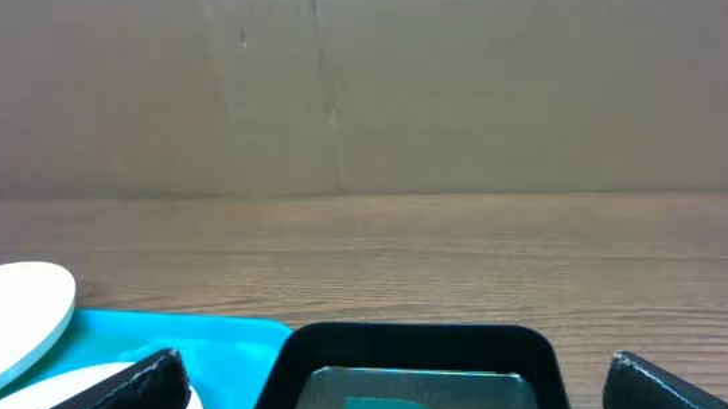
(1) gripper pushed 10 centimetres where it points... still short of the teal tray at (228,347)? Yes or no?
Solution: yes
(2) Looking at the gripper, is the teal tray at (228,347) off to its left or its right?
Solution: From what I can see, left.
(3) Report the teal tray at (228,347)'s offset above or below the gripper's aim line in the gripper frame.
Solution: You'd move 18.4 centimetres down.
